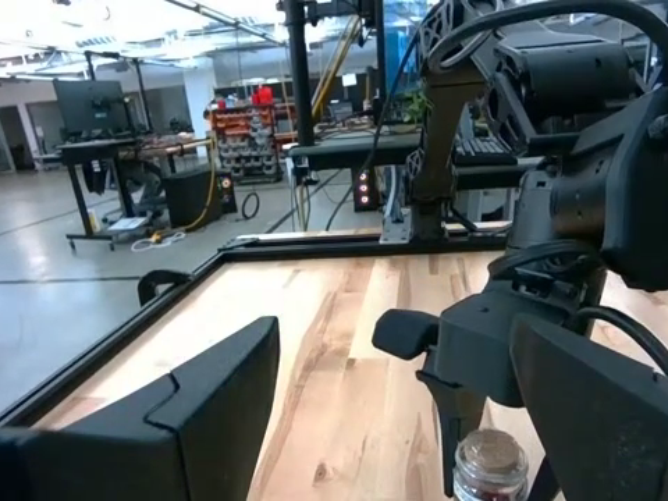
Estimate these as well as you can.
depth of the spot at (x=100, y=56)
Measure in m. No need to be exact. 5.2 metres
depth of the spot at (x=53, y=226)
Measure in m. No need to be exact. 5.3 metres
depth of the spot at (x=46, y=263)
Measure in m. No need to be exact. 4.2 metres
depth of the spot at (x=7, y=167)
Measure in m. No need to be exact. 5.8 metres
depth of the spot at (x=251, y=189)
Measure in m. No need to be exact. 5.4 metres
